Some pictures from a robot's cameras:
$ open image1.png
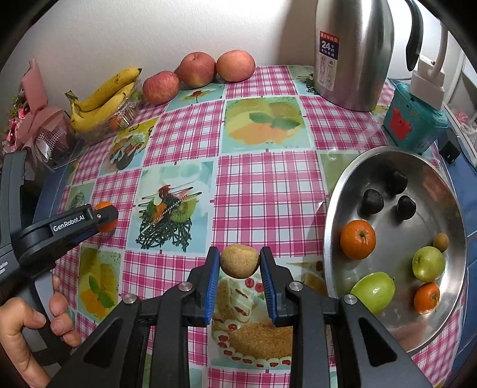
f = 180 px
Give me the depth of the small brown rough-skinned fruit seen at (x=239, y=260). 112 mm
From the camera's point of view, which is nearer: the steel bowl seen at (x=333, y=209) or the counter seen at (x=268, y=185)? the steel bowl
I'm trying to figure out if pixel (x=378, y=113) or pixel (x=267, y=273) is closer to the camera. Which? pixel (x=267, y=273)
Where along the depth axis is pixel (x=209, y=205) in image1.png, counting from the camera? 204 mm
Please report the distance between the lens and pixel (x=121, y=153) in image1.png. 276 mm
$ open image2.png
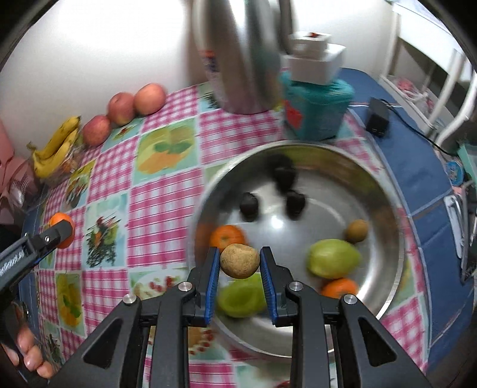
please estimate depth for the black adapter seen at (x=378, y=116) 197 mm
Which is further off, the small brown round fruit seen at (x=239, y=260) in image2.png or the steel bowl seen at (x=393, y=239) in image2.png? the steel bowl
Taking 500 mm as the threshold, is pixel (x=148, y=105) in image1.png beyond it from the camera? no
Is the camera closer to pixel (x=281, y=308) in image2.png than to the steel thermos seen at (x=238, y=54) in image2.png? yes
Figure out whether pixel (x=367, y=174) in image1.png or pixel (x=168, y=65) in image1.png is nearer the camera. pixel (x=367, y=174) in image1.png
